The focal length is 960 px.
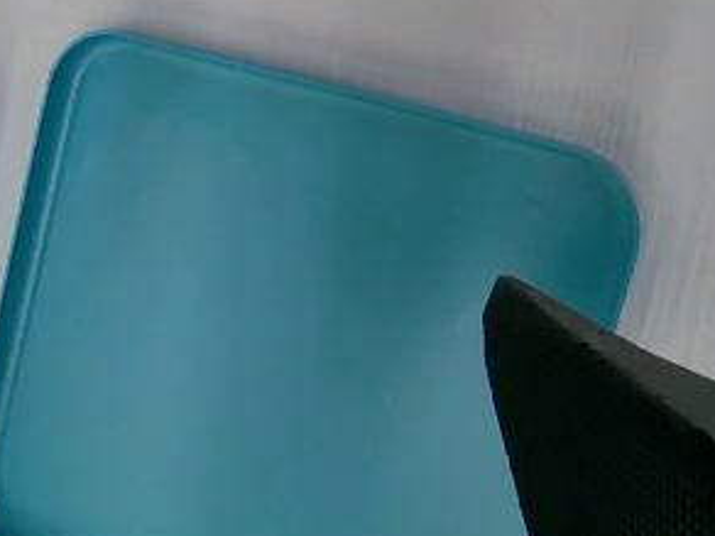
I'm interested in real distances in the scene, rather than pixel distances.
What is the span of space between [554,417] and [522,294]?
0.069ft

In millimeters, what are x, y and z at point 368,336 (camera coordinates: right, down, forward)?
(2, 20, 287)

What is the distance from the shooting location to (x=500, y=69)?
0.881 feet

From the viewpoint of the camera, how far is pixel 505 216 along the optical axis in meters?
0.27

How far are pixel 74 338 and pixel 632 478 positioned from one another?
0.804ft

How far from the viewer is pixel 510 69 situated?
0.878ft

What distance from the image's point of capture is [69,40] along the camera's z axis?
308 mm

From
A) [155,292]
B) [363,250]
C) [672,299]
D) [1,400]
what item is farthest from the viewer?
[1,400]

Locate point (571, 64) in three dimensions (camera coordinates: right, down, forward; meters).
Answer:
(0.056, -0.055, 0.263)

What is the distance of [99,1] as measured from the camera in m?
0.30

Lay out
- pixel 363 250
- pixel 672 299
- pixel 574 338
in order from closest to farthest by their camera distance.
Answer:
pixel 574 338, pixel 672 299, pixel 363 250

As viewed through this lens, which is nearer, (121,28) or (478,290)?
(478,290)

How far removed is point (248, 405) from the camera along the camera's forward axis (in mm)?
301

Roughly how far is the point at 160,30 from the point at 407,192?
9.6cm

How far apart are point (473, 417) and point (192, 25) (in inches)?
5.70

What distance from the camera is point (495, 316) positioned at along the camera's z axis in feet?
0.50

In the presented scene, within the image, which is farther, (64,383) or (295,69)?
(64,383)

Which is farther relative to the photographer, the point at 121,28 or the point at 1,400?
the point at 1,400

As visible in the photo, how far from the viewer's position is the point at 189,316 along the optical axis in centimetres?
30.4

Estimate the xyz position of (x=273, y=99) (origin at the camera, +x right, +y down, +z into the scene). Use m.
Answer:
(-0.026, -0.051, 0.288)

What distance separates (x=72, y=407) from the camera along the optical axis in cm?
32.1

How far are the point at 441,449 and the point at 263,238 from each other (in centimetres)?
8.0

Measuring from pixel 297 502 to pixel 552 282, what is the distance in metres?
0.10
